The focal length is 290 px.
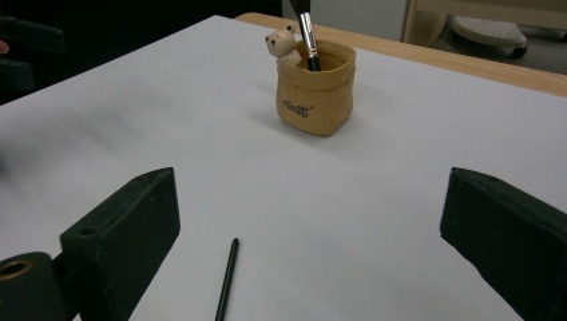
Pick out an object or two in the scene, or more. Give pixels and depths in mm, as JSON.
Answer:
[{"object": "upright brush", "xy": [305, 32], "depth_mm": 298}, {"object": "thin black brush", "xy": [225, 281], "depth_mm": 206}, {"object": "tan sack-shaped pot", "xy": [314, 87], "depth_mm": 270}]

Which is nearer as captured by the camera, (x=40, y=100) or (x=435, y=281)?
(x=435, y=281)

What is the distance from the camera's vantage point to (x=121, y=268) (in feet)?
0.208

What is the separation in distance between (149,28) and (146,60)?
73.7 cm

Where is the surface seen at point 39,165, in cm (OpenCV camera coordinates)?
(-27.4, 0.5, 32.5)

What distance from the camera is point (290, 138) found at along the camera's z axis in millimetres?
317

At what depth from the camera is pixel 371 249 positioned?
21.7cm

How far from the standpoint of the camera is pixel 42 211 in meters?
0.274

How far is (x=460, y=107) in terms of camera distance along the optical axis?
0.328 meters

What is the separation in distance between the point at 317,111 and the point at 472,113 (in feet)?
0.586

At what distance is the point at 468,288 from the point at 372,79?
0.274 meters

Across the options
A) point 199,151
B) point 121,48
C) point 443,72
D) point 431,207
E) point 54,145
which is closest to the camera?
point 431,207

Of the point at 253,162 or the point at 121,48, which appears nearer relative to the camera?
the point at 253,162

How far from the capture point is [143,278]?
72 millimetres

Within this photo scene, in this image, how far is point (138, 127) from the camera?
1.180 ft

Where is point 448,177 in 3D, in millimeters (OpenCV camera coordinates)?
(148, 15, 258)

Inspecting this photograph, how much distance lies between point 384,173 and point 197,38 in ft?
1.495

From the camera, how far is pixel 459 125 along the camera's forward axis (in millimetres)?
307
